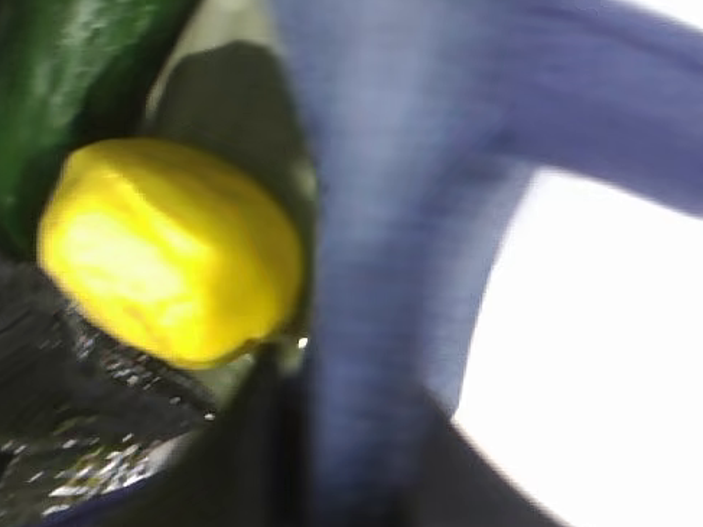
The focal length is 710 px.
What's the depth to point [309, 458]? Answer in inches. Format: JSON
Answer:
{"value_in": 4}
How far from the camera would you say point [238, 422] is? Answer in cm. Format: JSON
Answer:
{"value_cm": 9}
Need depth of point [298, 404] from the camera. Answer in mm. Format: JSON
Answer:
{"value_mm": 98}
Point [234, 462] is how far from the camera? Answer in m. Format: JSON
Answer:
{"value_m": 0.08}
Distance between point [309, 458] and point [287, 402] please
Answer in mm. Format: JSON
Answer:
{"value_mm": 8}
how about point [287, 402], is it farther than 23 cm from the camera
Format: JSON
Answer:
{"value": false}
